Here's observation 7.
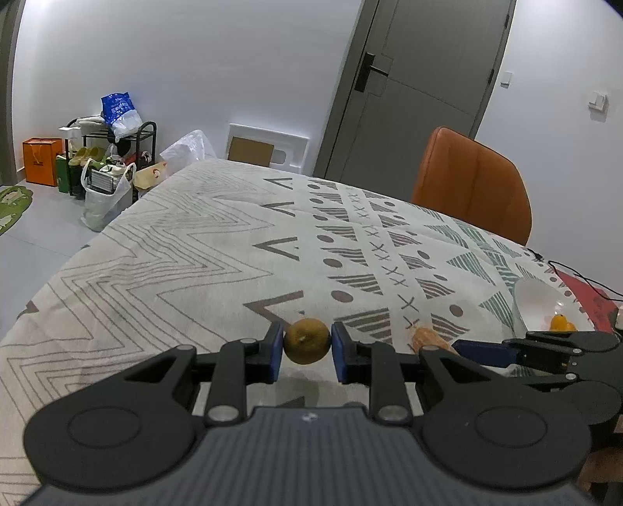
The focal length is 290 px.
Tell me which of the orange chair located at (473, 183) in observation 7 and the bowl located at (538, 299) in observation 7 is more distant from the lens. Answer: the orange chair
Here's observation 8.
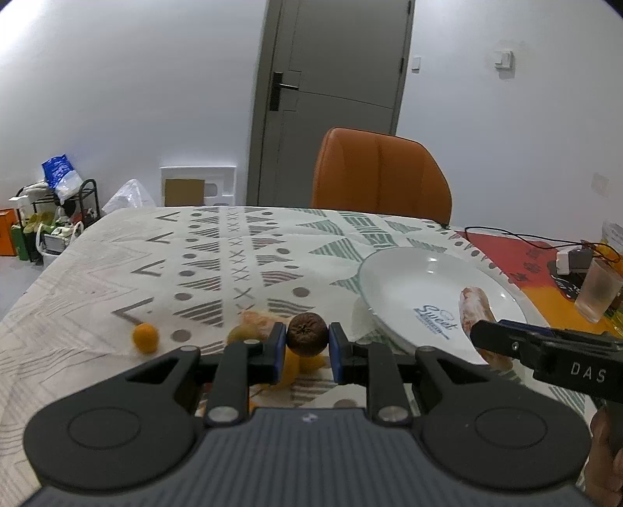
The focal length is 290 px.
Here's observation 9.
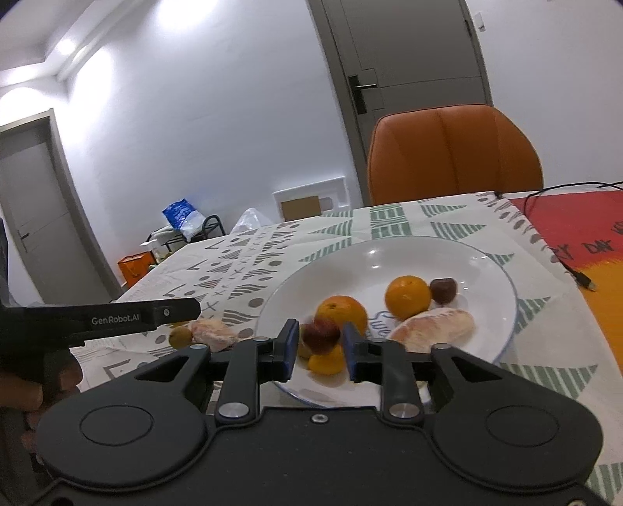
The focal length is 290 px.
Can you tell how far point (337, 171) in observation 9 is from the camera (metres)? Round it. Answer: approximately 1.69m
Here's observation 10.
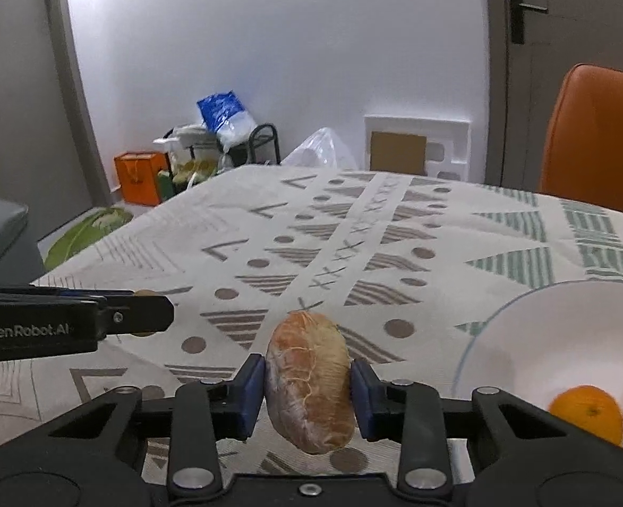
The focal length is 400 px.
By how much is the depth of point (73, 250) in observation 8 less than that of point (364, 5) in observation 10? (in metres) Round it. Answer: 1.10m
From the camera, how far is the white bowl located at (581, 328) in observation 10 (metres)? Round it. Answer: approximately 0.19m
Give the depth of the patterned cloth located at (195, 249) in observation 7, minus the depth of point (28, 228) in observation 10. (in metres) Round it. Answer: -1.07m
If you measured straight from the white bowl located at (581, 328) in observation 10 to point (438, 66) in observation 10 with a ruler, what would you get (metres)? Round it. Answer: approximately 1.51m
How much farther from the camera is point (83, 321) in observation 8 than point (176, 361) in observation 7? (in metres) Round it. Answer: 0.13m
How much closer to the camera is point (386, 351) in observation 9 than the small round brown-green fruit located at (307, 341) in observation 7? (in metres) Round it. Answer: 0.04m
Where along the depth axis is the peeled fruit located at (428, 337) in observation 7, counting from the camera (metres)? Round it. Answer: approximately 0.20m
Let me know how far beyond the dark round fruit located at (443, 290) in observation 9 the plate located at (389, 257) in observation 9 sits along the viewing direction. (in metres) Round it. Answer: approximately 0.06m
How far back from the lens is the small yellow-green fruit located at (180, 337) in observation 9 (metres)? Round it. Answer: approximately 0.28m
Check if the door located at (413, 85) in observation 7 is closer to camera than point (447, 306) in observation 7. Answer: no
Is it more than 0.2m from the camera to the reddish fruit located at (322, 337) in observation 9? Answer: no
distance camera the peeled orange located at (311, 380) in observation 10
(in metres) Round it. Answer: approximately 0.12m
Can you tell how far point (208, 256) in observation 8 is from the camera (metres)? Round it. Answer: approximately 0.36m
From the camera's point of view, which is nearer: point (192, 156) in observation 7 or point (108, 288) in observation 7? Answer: point (108, 288) in observation 7
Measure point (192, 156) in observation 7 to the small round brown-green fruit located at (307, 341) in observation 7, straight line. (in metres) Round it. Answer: approximately 1.46m
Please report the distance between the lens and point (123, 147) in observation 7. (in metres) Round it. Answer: approximately 1.36m
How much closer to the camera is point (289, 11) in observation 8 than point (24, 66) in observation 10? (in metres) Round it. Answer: 0.65m
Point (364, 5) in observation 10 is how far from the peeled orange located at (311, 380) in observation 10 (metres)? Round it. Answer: approximately 1.70m
